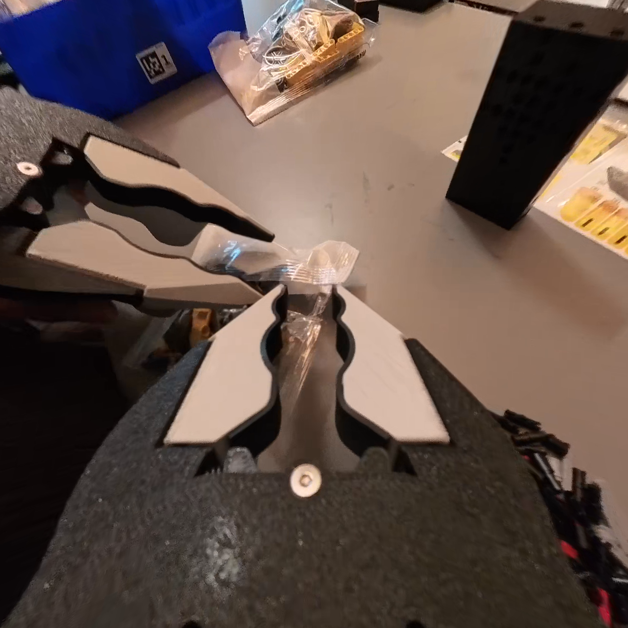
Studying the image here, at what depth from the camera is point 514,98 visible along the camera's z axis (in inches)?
5.75

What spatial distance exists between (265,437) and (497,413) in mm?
140

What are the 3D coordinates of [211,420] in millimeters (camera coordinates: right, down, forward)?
(-26, 27, 68)

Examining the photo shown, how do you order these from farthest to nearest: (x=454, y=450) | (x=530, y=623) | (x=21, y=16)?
(x=21, y=16)
(x=454, y=450)
(x=530, y=623)

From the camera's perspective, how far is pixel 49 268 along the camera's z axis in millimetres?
103

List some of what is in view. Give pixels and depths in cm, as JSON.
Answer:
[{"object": "blue bin", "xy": [95, 58], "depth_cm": 30.4}]

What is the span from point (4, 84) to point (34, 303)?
91.6 cm

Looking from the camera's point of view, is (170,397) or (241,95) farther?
(241,95)

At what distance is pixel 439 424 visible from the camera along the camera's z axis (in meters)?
0.07

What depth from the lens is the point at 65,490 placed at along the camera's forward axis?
12.4cm

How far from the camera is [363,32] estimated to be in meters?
0.32

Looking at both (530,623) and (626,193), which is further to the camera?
(626,193)

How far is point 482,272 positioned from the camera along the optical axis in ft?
0.61

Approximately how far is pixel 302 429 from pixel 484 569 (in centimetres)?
12.4

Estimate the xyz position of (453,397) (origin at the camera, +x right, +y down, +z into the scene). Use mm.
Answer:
(39, 23, 74)

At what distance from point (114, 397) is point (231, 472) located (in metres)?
0.17

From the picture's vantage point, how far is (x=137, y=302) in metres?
0.12

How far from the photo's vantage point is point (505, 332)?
166mm
